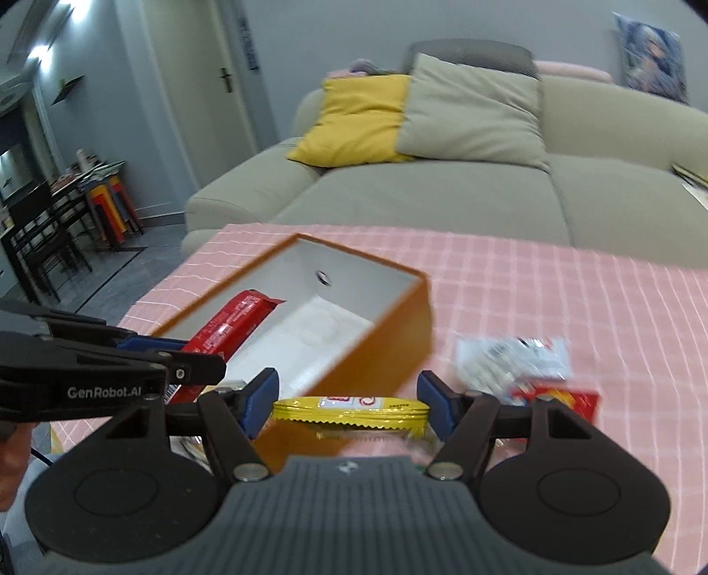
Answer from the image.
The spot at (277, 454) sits 9.4 inches from the camera.
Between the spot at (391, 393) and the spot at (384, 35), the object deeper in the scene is the spot at (384, 35).
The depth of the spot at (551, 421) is 2.9 inches.
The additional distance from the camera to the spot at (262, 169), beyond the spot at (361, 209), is 9.5 inches.
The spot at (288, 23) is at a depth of 44.3 inches.
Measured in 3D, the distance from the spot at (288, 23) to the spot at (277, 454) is 66.0 inches.
